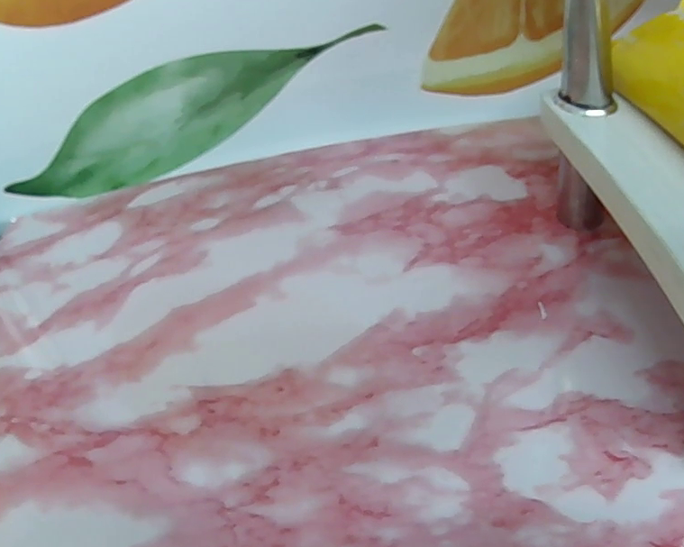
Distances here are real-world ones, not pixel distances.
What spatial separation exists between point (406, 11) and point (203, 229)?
0.669 ft

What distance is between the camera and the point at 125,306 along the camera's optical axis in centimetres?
30.4

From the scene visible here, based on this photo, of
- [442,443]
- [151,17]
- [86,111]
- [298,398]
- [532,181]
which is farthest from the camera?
[86,111]

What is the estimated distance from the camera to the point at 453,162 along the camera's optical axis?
36.3 cm

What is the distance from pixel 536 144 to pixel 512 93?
0.246 ft

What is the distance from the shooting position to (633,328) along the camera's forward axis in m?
0.235

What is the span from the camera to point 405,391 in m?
0.230

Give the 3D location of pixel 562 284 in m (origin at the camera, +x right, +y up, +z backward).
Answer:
(0.101, -0.003, -0.264)

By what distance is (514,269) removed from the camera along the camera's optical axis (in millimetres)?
276

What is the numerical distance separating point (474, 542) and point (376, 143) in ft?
0.921

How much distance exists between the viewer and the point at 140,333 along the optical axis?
0.284 m

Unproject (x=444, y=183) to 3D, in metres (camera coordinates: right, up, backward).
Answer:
(0.060, 0.052, -0.346)

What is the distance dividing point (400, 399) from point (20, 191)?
37.8 cm

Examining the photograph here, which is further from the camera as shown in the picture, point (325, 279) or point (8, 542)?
point (325, 279)

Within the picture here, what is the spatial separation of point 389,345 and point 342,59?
0.779 ft

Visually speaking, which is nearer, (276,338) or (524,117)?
(276,338)

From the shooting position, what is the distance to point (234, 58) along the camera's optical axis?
401 mm

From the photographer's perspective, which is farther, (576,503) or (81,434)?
(81,434)

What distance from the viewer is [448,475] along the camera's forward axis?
0.198 metres

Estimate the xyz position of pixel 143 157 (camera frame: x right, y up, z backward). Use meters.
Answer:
(-0.147, 0.090, -0.439)

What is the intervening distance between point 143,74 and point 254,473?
308 millimetres

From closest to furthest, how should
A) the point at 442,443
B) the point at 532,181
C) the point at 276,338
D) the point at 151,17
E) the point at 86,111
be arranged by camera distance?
the point at 442,443 < the point at 276,338 < the point at 532,181 < the point at 151,17 < the point at 86,111

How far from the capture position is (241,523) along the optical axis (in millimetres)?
195
